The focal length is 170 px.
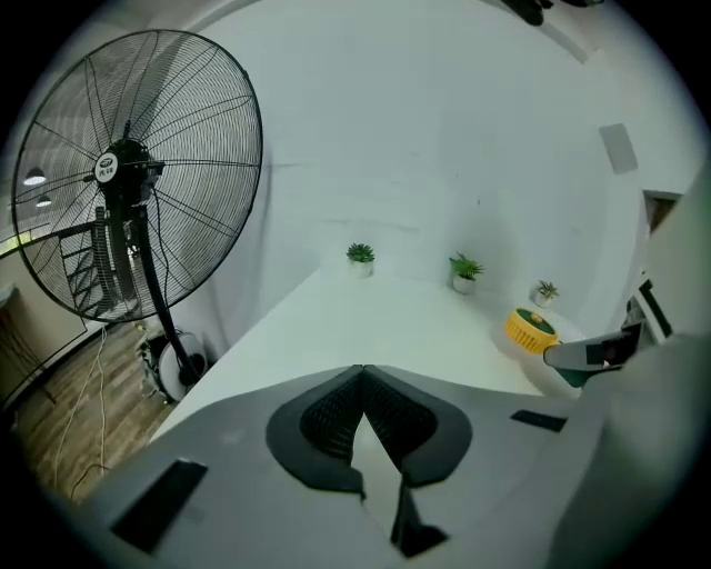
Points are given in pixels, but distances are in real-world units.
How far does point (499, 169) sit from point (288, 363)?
64.2cm

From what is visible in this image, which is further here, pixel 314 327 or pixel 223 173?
pixel 223 173

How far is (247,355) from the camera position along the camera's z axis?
0.159m

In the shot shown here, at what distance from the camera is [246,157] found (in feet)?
1.233

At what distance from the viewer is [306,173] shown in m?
0.392

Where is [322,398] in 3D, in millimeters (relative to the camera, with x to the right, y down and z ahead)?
(-17, 53, 68)

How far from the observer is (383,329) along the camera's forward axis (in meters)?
0.245

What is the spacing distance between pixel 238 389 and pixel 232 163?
60.6cm

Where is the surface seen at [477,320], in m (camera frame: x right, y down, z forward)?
(0.239, 0.072, 0.295)

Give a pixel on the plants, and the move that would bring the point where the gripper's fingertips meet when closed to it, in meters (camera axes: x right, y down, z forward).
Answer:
(361, 255), offset (-0.001, -0.126, 0.291)

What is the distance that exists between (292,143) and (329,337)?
503 mm

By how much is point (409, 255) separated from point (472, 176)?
0.926 feet

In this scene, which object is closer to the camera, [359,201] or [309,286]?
[309,286]

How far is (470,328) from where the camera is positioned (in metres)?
0.268

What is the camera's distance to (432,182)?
0.373m

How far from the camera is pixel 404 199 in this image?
395 mm

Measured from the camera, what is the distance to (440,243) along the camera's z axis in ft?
1.390

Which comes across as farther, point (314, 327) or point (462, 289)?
point (462, 289)

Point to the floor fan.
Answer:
[133, 167]
